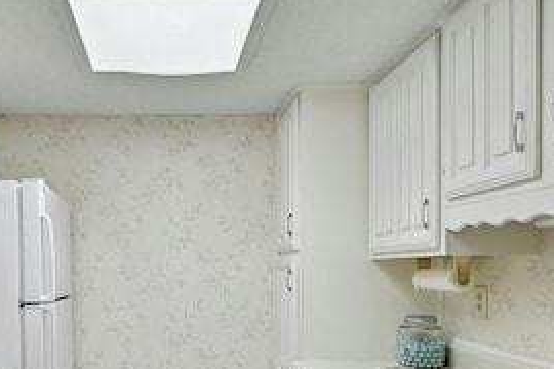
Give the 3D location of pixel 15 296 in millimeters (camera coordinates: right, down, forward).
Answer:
(-1036, 436, 2057)

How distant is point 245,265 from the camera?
3.27 metres

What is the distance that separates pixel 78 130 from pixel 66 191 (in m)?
0.36

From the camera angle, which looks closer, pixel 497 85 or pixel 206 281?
pixel 497 85

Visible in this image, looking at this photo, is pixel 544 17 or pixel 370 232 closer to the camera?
pixel 544 17

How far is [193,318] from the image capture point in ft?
10.4

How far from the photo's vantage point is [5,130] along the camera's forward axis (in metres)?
3.06

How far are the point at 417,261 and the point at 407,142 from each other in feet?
2.14

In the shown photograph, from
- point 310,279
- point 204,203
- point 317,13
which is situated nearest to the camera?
point 317,13

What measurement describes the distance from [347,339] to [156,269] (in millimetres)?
1116

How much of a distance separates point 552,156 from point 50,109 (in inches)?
93.3

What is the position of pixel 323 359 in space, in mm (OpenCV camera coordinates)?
(198, 825, 2681)

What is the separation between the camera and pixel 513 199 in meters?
1.81

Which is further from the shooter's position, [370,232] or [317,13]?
[370,232]

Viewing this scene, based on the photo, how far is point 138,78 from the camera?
261 cm

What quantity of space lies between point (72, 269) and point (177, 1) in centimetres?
177

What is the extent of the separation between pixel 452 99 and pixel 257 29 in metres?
0.71

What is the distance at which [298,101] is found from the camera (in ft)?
9.56

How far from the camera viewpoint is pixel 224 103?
3.09 m

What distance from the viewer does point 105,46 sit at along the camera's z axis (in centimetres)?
218

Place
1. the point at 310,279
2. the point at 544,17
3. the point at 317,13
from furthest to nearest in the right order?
1. the point at 310,279
2. the point at 317,13
3. the point at 544,17

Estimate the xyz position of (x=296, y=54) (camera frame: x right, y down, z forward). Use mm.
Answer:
(47, -509, 2454)

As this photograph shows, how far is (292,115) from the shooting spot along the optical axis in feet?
9.87
